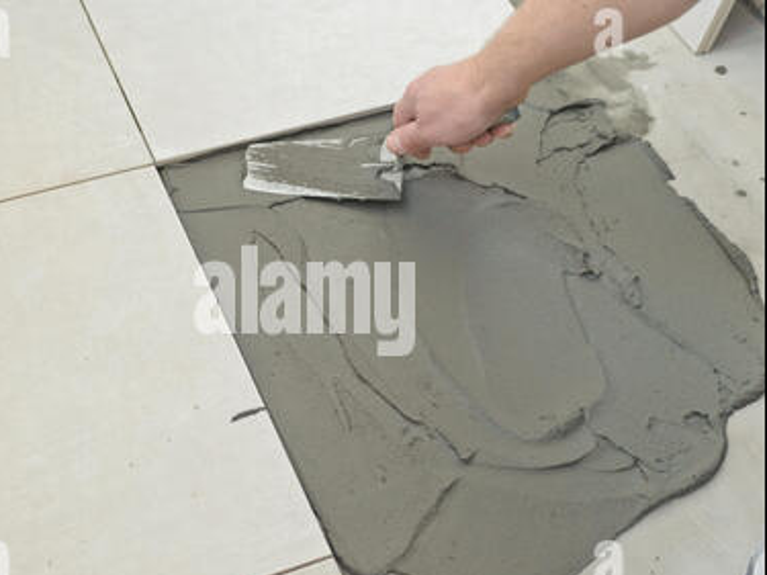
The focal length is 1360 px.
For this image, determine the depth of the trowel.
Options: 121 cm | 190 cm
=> 121 cm
